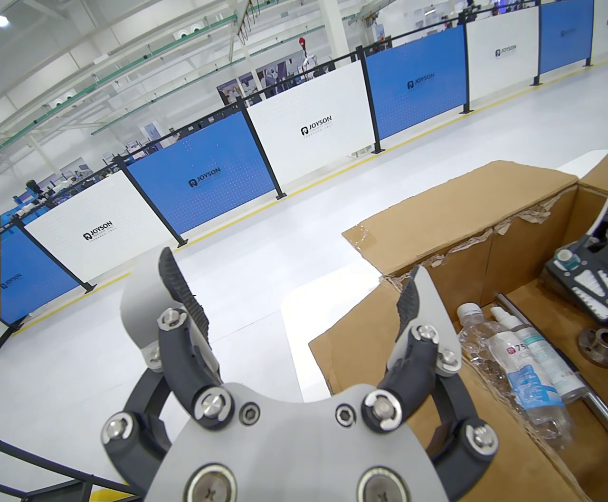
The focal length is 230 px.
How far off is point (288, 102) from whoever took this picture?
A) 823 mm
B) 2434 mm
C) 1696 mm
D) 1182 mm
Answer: B
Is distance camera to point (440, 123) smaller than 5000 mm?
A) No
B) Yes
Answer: B
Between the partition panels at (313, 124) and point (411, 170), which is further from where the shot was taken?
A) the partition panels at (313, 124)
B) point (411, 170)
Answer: A
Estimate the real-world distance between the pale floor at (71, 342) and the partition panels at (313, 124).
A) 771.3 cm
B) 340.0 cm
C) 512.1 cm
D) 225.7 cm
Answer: B
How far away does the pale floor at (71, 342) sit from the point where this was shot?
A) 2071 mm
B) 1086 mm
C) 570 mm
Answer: A
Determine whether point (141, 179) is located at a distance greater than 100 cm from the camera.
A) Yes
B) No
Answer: A
